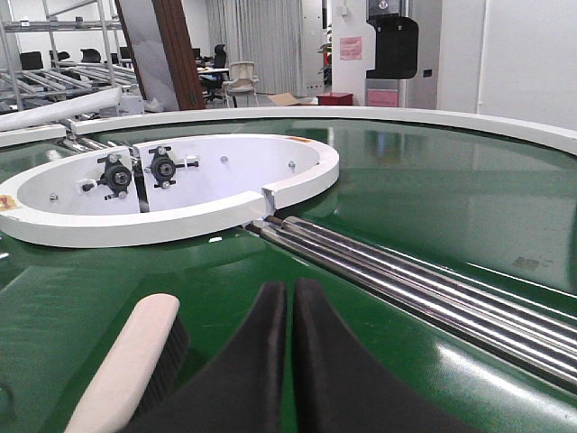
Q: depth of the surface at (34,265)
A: 57.2cm
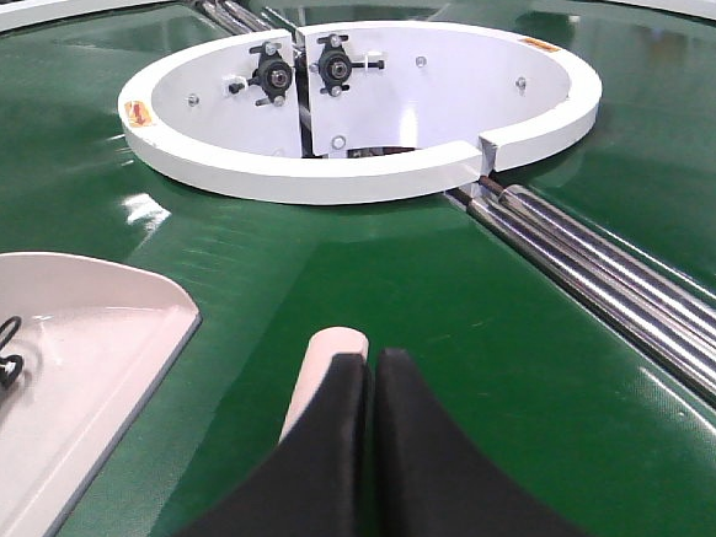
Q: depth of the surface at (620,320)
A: 46.6cm
